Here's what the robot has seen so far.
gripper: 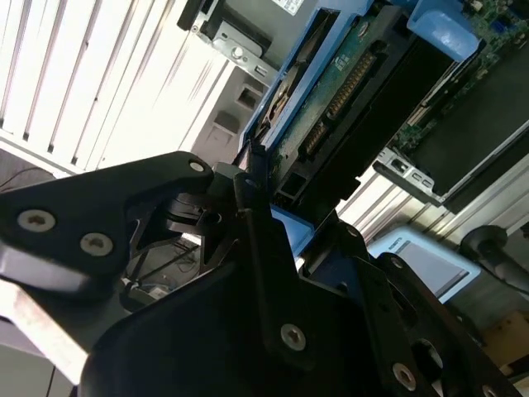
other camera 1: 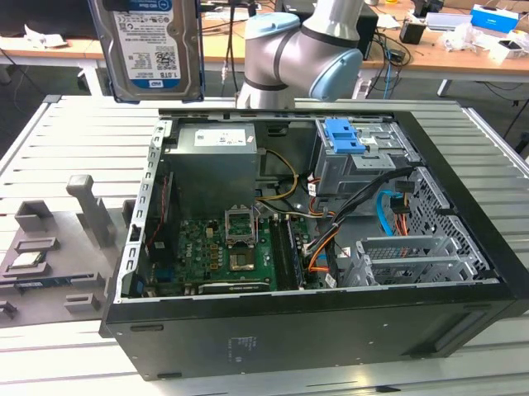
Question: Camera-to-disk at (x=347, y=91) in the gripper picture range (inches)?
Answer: 4

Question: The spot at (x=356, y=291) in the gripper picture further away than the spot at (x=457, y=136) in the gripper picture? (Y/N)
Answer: N

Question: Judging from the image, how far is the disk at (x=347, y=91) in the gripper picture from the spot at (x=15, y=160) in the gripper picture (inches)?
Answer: 71

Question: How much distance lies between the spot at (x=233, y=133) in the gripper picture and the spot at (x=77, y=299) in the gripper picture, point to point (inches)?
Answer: 17

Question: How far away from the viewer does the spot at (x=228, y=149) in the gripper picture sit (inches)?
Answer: 21

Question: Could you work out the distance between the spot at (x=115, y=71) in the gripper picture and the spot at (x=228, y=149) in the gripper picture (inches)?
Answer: 8

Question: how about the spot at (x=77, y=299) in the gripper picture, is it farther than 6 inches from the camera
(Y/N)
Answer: N

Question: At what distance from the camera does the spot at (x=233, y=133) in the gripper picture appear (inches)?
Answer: 19

